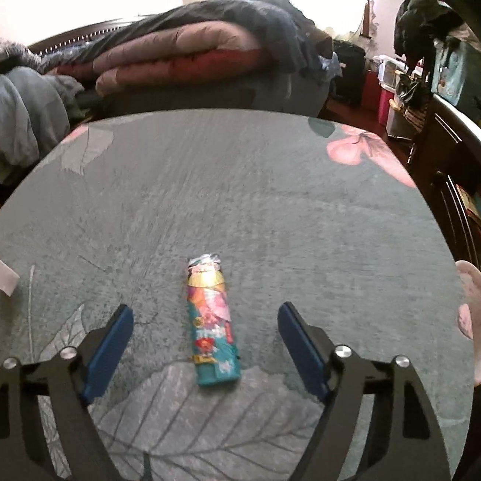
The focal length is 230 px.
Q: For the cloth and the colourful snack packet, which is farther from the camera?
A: The cloth.
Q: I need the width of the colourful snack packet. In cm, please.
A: ~2.2 cm.
